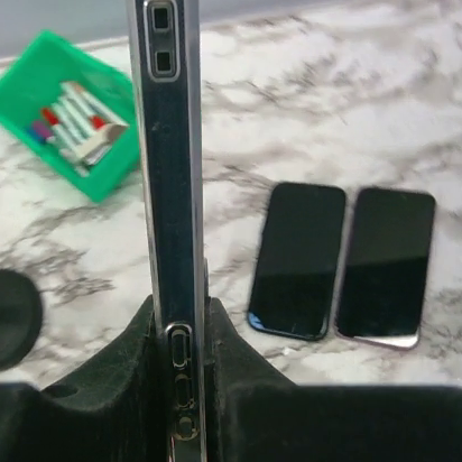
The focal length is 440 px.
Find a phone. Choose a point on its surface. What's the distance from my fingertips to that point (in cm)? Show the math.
Where the fingertips would meet: at (188, 307), depth ≈ 14.9 cm
Phone: at (293, 288), depth ≈ 40.6 cm
Forward = object depth - fingertip depth = 40.6 - 14.9 = 25.7 cm
Right of the fingertips ≈ 8.7 cm
Down from the fingertips ≈ 1.6 cm
Straight-line distance = sqrt(forward^2 + right^2 + down^2) = sqrt(25.7^2 + 8.7^2 + 1.6^2) = 27.2 cm
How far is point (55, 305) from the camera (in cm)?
47.3
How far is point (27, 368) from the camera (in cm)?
45.7
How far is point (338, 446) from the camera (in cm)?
3.1
